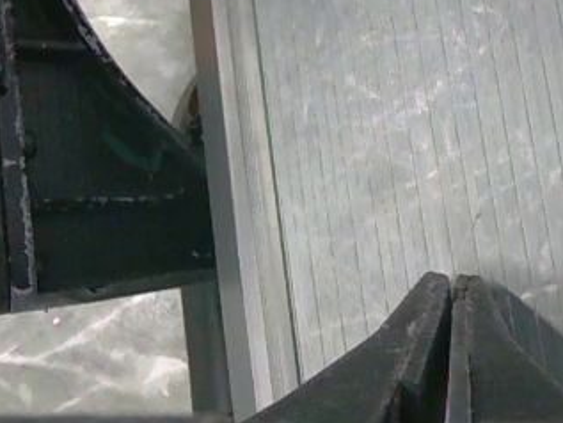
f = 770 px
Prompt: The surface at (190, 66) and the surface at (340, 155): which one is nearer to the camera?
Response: surface at (340, 155)

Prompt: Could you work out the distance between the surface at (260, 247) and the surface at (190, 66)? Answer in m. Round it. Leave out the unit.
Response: 0.14

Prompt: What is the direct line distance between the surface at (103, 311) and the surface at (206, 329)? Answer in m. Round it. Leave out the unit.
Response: 0.06

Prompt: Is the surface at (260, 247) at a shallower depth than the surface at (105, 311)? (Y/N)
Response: Y

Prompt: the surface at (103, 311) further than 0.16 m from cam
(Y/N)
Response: Y

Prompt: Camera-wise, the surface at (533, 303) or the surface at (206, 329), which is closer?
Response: surface at (533, 303)

